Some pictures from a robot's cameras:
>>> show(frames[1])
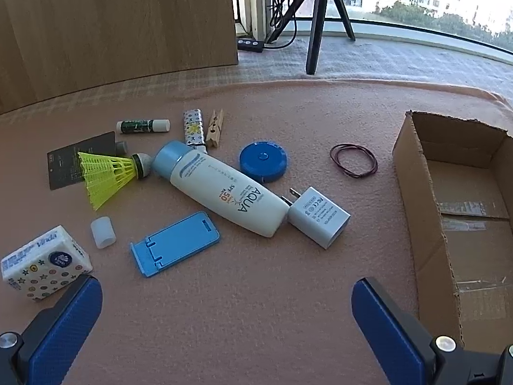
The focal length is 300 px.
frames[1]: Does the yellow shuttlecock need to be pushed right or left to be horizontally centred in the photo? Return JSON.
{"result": "right"}
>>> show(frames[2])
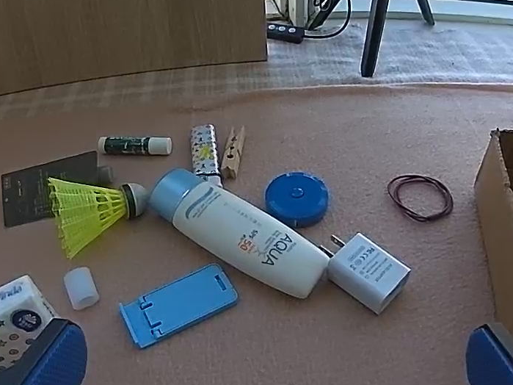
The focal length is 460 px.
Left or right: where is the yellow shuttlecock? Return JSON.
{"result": "left"}
